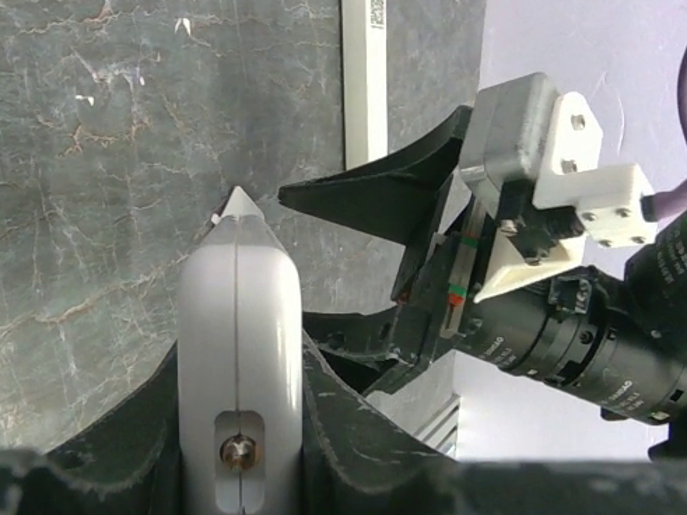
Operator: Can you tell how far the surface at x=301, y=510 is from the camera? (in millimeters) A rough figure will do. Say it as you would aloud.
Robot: eighty-six millimetres
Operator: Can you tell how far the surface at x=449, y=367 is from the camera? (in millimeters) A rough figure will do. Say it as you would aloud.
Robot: eight hundred sixteen millimetres
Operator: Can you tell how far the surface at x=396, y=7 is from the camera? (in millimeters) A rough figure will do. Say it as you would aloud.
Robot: five hundred sixteen millimetres
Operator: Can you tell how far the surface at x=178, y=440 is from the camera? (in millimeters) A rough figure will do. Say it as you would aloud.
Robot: eighty-eight millimetres
